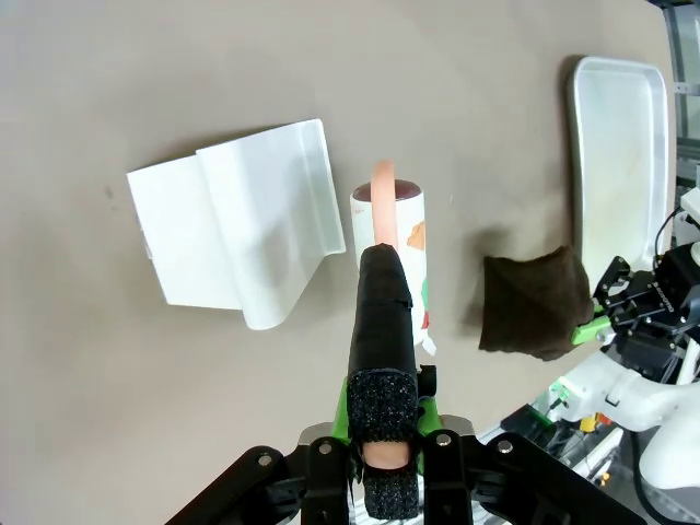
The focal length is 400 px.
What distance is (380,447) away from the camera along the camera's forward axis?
0.100 meters

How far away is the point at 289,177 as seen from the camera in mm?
254

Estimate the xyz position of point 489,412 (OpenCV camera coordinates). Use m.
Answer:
(0.194, 0.201, 0.506)

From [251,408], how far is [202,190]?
0.215m

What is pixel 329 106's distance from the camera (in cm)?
29.2

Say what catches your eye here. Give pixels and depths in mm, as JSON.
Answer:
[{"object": "roller", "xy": [391, 235], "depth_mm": 183}, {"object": "stand", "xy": [236, 225], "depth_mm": 204}, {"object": "cloth", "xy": [536, 304], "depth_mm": 336}]

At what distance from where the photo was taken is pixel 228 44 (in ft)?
0.802

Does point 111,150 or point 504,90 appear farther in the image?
point 504,90

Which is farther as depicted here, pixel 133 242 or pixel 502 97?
pixel 502 97

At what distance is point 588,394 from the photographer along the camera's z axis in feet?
2.396

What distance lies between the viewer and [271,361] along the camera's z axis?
0.337 meters

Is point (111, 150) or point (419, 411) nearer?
point (419, 411)

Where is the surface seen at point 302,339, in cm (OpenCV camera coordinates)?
(-4.2, 6.3, 34.4)

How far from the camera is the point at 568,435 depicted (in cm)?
87.0

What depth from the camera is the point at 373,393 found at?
101 millimetres

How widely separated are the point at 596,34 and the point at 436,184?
1.146 ft

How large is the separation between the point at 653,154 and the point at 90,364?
825 mm

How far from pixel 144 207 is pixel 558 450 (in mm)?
1083
